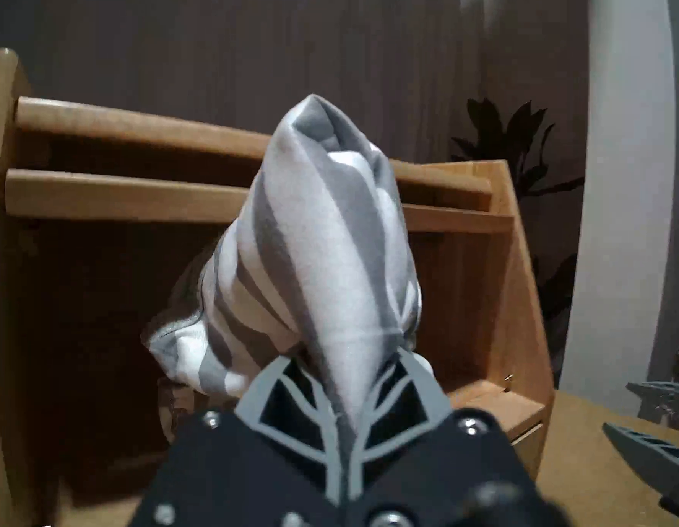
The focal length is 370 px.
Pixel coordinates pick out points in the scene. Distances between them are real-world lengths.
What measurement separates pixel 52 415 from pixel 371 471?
28.0 centimetres

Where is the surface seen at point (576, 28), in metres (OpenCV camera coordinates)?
(0.977, -0.959, 1.302)

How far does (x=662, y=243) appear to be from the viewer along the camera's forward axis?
0.729 metres

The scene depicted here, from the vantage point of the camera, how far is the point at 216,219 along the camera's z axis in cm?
17.9

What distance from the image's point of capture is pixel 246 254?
0.364 feet

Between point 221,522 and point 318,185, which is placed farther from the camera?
point 318,185

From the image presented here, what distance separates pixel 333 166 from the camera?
9.9 centimetres

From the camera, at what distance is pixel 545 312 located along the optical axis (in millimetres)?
1297

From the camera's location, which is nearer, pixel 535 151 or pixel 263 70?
pixel 263 70

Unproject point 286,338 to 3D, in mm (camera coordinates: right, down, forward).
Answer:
(-16, 23, 115)

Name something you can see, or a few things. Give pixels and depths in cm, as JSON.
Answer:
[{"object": "shirt", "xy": [336, 255], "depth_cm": 9.5}]

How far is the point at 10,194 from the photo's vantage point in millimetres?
125

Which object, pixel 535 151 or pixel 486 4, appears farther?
pixel 486 4

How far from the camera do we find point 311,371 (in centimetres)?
9.8

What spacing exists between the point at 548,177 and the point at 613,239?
693 mm

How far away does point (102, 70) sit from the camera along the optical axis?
2.700 feet

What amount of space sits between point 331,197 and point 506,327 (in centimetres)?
31.5

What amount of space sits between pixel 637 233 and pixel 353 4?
113.0 centimetres
